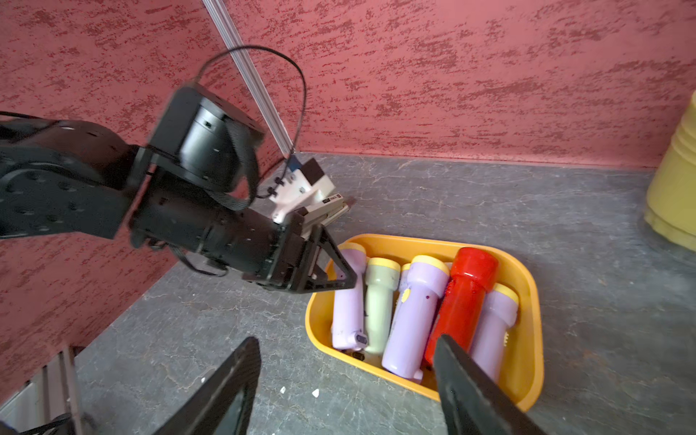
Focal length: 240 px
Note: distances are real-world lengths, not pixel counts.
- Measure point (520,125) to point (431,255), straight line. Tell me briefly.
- 30.2 centimeters
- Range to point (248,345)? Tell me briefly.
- Maybe 9.0 centimeters.
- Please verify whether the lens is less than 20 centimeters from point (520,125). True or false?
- false
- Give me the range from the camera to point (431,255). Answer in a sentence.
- It's 33.3 centimeters away.
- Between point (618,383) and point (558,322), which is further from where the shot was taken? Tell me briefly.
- Point (558,322), by depth.
